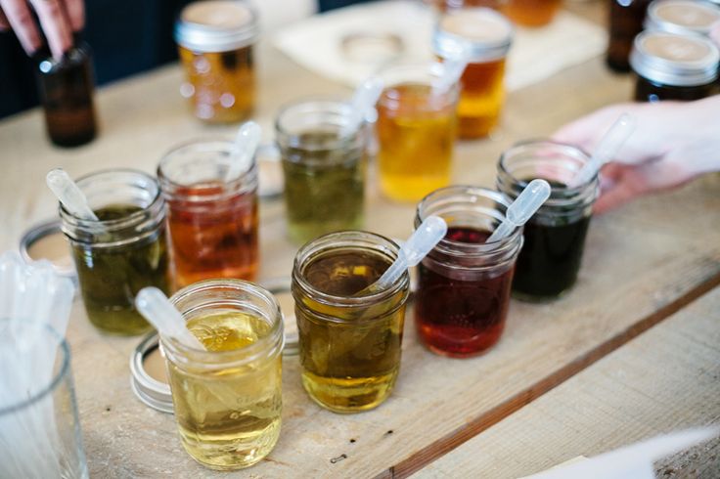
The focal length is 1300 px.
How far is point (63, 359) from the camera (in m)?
0.73
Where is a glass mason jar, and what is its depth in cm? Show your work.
Location: (227, 373)
Endpoints: (227, 280), (227, 469)
Size in pixels = 469 - 280 = 189 px
Physical size ≈ 11.5 cm
Depth = focal length * physical size / size in pixels = 1300 * 11.5 / 189 = 79.1 cm
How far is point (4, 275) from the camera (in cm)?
76.0
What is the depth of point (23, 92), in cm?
137.3
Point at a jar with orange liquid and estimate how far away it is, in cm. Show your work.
Location: (210, 212)
Endpoints: (199, 142), (220, 277)
Size in pixels = sqrt((220 - 199)^2 + (277 - 142)^2) = 137 px
Physical size ≈ 9.6 cm
Depth = focal length * physical size / size in pixels = 1300 * 9.6 / 137 = 91.1 cm
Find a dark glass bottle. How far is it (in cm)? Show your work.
Location: (68, 97)
Endpoints: (67, 52), (70, 146)
Size in pixels = sqrt((70 - 67)^2 + (146 - 52)^2) = 94 px
Physical size ≈ 7.7 cm
Depth = focal length * physical size / size in pixels = 1300 * 7.7 / 94 = 106.5 cm
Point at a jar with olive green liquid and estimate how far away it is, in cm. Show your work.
Location: (118, 247)
Endpoints: (116, 333), (120, 169)
Size in pixels = sqrt((120 - 116)^2 + (333 - 169)^2) = 164 px
Physical size ≈ 11.1 cm
Depth = focal length * physical size / size in pixels = 1300 * 11.1 / 164 = 88.0 cm
